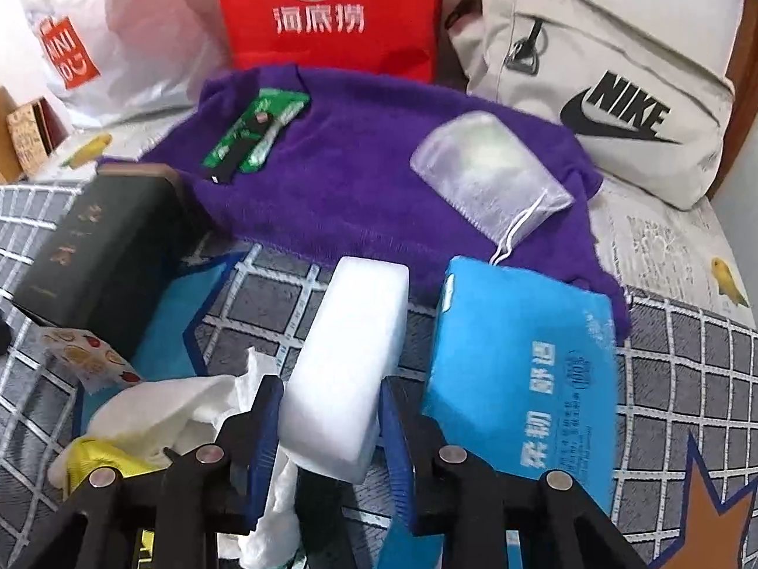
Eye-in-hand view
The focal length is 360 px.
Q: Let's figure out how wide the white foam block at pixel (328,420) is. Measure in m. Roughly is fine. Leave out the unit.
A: 0.03
